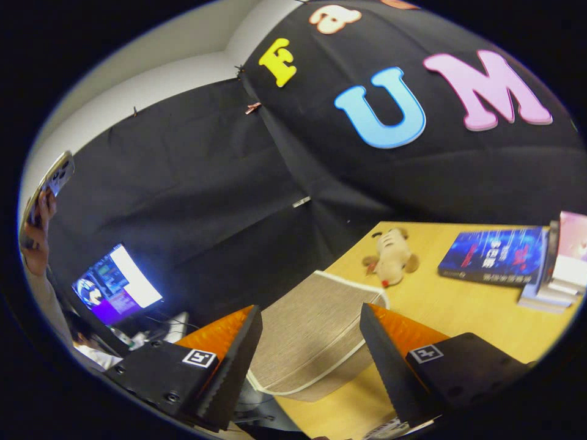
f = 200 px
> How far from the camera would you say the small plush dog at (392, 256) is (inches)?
20.6 inches
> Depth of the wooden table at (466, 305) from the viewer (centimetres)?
27.2 centimetres
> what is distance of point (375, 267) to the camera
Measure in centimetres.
53.9 centimetres
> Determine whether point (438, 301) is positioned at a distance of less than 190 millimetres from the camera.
no
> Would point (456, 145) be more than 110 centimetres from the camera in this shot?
no
